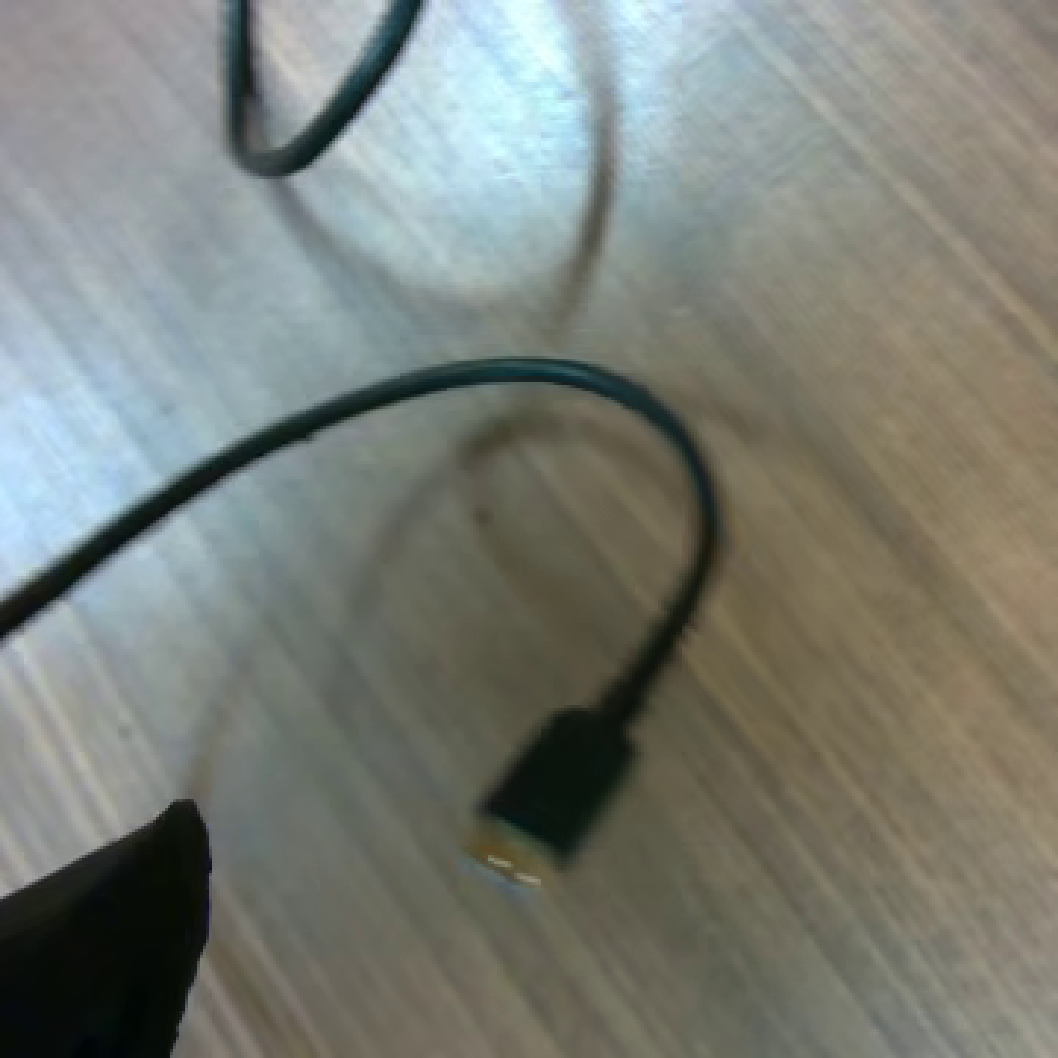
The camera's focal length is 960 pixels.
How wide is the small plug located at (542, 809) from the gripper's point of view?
About 2.3 cm.
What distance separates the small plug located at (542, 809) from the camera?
About 22.2 cm.
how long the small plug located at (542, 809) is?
About 4.4 cm.
